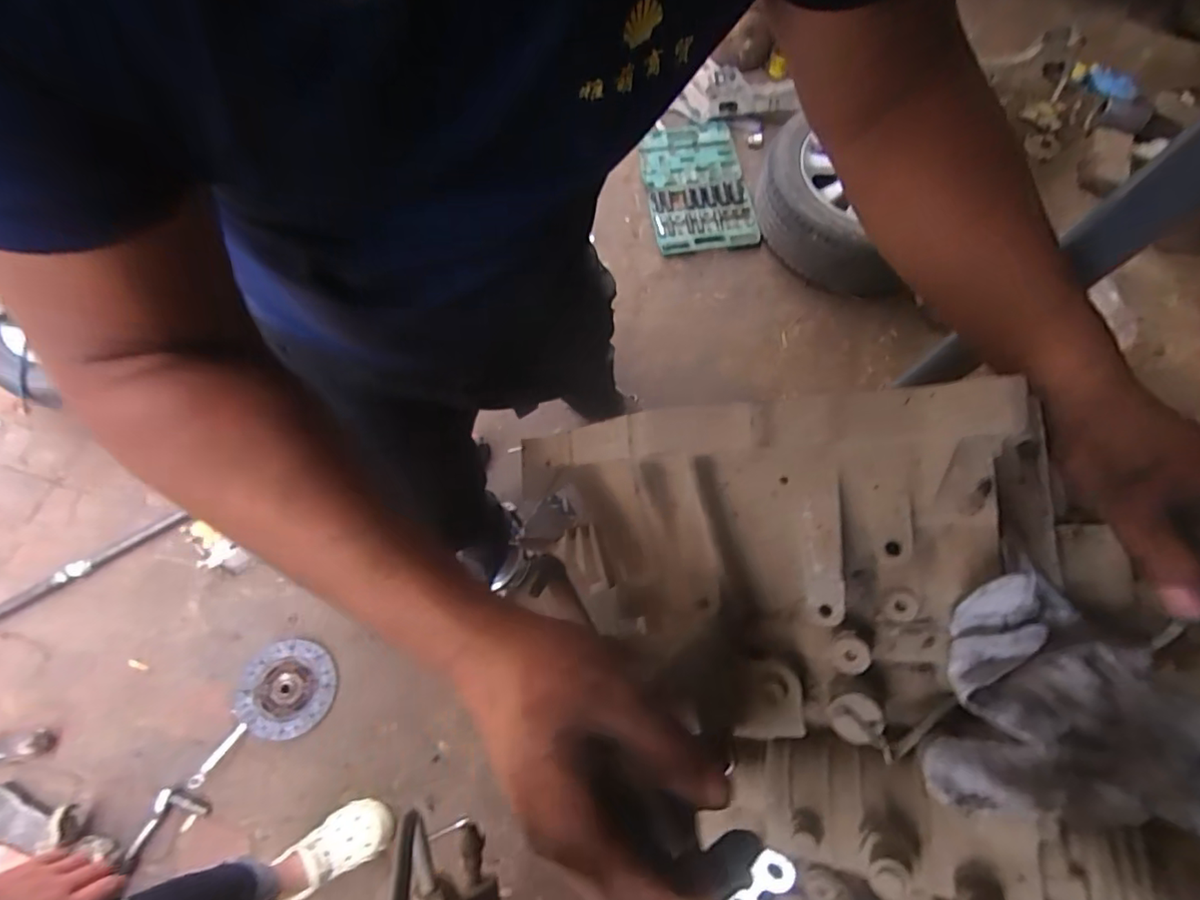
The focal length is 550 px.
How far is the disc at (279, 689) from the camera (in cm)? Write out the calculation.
Opposite edges: (236, 689), (338, 689)
Physical size ≈ 22.8 cm
Apparent size = 338 - 236 = 102 px
Depth = focal length · physical size / apparent size = 550 · 22.8 / 102 = 122.9 cm
